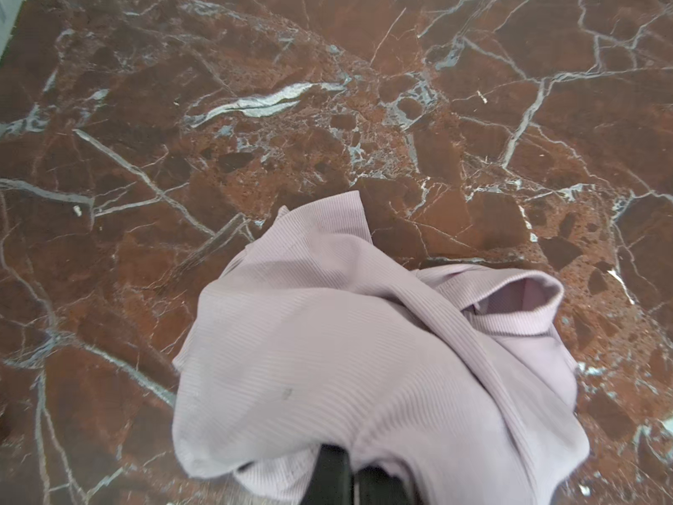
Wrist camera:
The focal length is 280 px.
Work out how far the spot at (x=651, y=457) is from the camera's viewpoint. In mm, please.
172 millimetres
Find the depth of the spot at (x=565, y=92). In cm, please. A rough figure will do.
21 centimetres
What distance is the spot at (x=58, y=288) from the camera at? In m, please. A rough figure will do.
0.22 metres
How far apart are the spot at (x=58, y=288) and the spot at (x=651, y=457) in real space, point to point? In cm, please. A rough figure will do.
43 centimetres
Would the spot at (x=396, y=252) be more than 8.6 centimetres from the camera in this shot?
yes
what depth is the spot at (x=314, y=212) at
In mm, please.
199 millimetres
